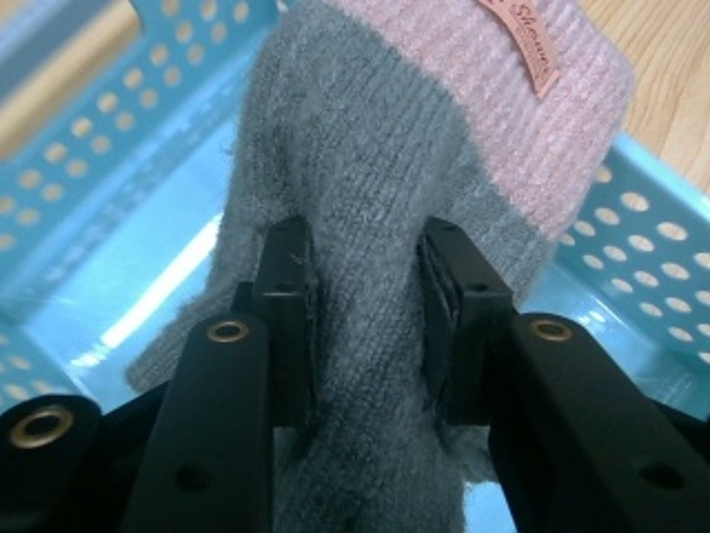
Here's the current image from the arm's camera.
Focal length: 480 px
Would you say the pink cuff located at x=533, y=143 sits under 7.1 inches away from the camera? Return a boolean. True
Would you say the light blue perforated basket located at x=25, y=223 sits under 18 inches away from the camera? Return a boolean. True
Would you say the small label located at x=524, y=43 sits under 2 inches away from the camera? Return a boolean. False
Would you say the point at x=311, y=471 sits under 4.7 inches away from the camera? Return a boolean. True
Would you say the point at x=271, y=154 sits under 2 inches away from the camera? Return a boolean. False
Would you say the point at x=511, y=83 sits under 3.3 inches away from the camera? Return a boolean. False
